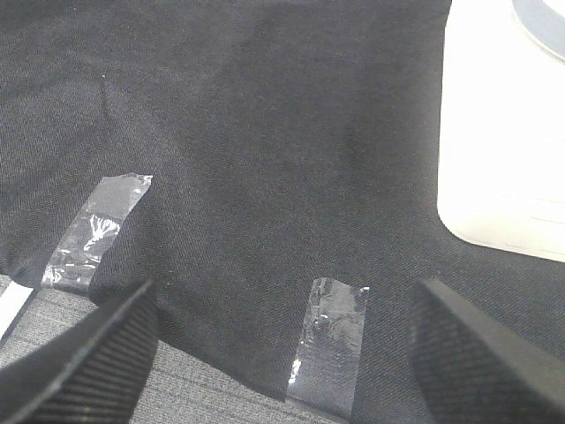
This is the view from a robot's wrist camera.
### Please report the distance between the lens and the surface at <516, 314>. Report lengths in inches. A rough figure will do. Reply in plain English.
The distance from the camera to the surface at <516, 314> is 13in.

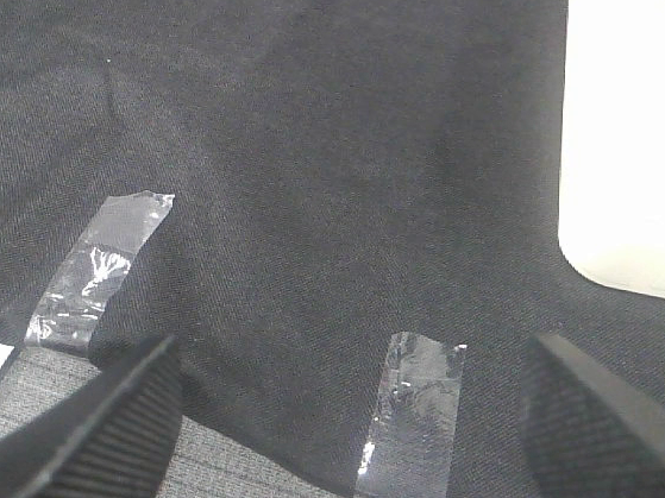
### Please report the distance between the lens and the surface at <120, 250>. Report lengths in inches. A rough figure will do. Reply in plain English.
The distance from the camera to the surface at <120, 250> is 15in.

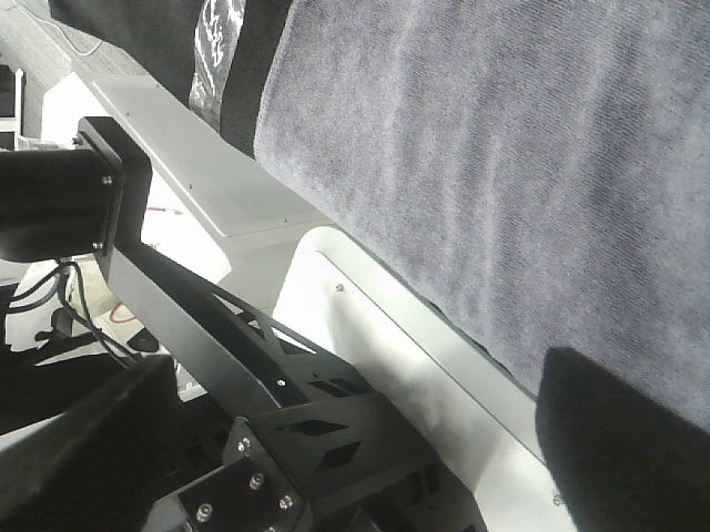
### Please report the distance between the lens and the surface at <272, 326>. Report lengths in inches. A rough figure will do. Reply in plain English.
The distance from the camera to the surface at <272, 326> is 22in.

